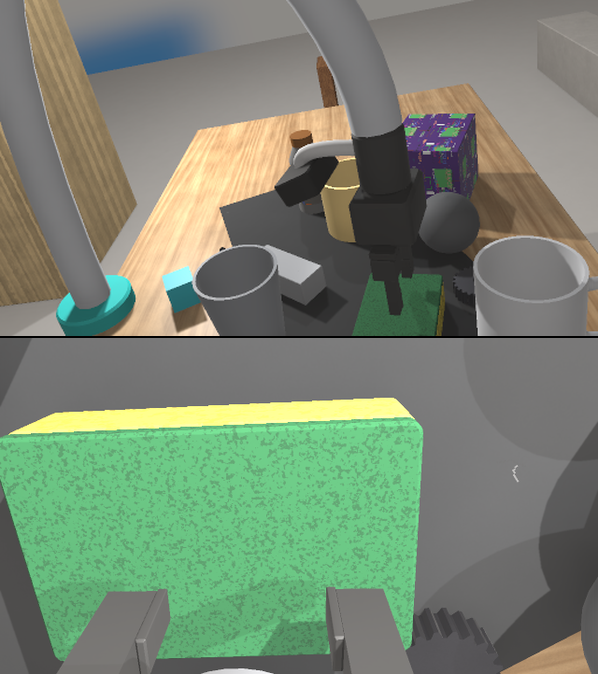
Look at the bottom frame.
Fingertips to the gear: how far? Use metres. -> 0.09
